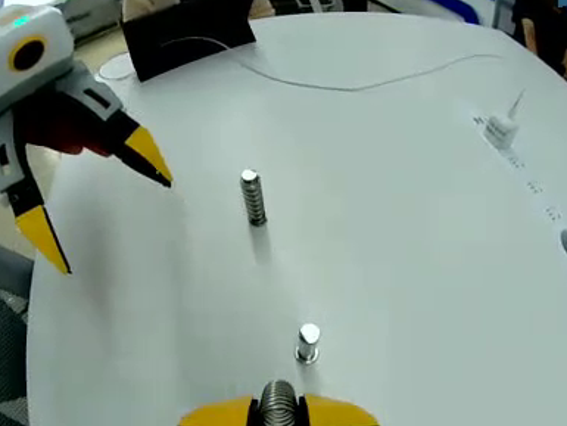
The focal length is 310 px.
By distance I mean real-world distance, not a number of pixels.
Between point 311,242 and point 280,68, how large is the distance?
0.32 metres

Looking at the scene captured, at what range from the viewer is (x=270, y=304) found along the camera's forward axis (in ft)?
0.75

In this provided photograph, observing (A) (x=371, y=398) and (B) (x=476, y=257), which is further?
(B) (x=476, y=257)

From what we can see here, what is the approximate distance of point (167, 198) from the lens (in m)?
0.30

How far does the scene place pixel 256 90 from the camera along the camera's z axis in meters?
0.41

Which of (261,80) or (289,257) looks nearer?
(289,257)

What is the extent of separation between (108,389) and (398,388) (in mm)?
223

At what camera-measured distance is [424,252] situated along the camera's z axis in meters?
0.25

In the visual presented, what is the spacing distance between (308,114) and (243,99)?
0.09 m

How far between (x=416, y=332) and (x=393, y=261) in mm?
63

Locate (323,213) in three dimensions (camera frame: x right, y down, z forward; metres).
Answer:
(0.036, 0.000, 0.278)

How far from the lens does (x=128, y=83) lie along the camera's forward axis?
481mm

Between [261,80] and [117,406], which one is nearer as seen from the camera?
[117,406]

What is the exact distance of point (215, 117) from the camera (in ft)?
1.24

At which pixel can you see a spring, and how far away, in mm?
[274,413], 97 mm

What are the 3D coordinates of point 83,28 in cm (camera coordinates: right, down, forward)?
(-259.7, -256.1, 294.5)

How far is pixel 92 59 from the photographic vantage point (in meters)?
2.64

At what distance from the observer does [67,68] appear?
0.557ft
